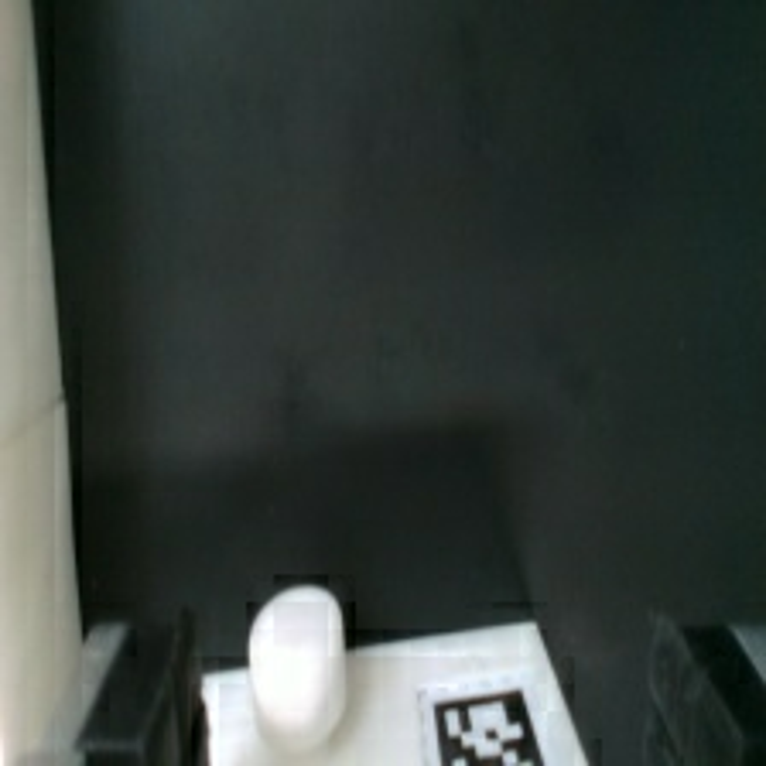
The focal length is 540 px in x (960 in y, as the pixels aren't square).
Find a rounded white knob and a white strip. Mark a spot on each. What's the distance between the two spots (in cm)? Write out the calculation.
Rounded white knob: pixel (299, 658), depth ~ 10.8 cm
White strip: pixel (25, 343), depth ~ 10.9 cm
Gap in the image plane ~ 6.6 cm
Depth gap = 10.9 - 10.8 = 0.1 cm
Straight-line distance = sqrt(gap in the image plane**2 + depth gap**2) = sqrt(6.6**2 + 0.1**2) = 6.6 cm
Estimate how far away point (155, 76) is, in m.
0.113
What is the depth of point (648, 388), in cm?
12.8
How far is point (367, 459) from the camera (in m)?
0.128
